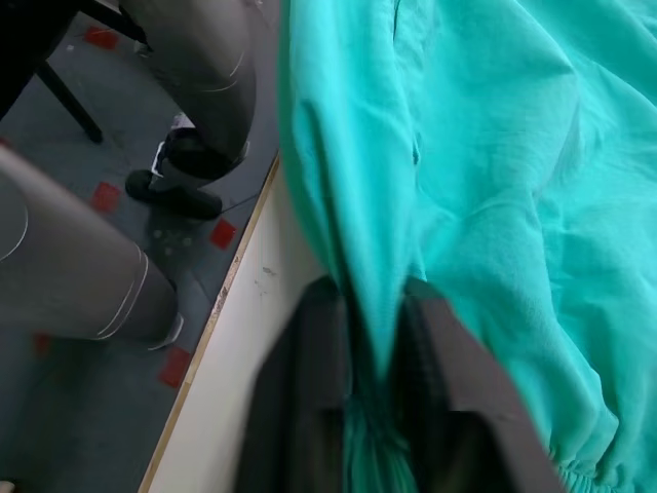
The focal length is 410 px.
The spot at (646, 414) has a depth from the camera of 0.102 m.
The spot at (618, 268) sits 0.112 m from the camera.
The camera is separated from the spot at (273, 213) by 0.114 m.
